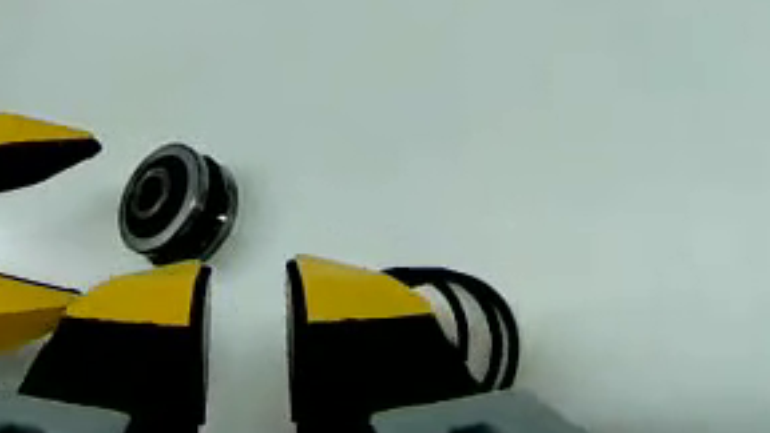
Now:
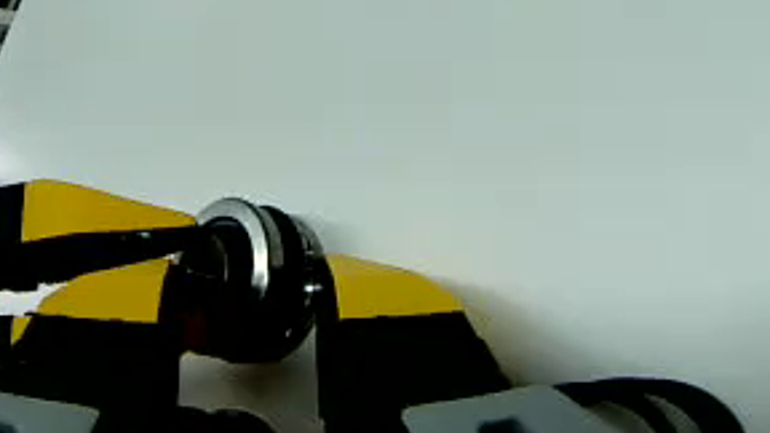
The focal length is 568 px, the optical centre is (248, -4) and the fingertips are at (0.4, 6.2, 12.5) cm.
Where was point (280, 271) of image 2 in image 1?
[201, 209]
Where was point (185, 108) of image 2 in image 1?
[141, 89]
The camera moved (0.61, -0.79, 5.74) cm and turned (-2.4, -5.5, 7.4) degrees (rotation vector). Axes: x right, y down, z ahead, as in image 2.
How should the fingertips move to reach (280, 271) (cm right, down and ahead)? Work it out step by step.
Match in image 1: (201, 209)
Lens distortion: too large to triangulate
Depth by eye ≈ 11.3 cm
Right of the camera ≈ 0.7 cm
Down from the camera ≈ 6.0 cm
Offset = (right, down, depth) - fingertips = (0.7, 6.0, 11.3) - (0.4, 6.2, 12.5) = (0.3, -0.2, -1.2) cm
Would the fingertips close on that exact spot? yes
